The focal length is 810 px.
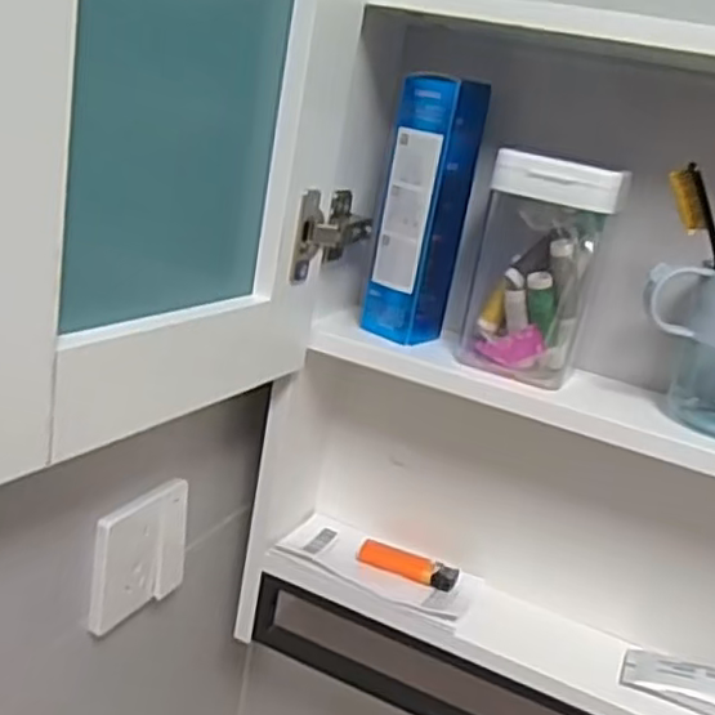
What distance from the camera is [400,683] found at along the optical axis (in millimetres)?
696

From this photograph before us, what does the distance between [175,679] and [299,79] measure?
0.504m

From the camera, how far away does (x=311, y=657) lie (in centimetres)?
69.7

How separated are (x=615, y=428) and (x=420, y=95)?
0.856 feet

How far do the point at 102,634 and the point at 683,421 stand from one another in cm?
41.7

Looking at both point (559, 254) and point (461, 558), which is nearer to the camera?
point (559, 254)

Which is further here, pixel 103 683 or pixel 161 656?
pixel 161 656

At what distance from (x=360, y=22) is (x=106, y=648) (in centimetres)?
45.3

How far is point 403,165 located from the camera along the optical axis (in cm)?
56.6

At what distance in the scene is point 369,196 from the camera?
0.618 metres

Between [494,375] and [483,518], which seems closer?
[494,375]

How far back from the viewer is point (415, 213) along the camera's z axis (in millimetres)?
567

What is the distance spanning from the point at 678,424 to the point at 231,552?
0.382 metres

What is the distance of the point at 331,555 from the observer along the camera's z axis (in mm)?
663

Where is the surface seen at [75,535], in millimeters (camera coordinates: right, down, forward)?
(-173, 109, 499)

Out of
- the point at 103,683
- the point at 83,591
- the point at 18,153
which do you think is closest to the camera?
the point at 18,153

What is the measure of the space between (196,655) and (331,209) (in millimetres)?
408

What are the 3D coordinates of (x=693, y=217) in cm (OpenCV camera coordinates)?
(20.2, -8.4, 48.9)

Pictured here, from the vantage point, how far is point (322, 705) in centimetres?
89.4

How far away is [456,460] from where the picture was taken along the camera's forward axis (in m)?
0.660

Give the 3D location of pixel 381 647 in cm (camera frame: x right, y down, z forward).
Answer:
(2.2, 25.5, 71.1)

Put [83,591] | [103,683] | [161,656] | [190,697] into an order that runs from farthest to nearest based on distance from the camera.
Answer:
[190,697] → [161,656] → [103,683] → [83,591]

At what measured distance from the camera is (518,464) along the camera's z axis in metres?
0.651
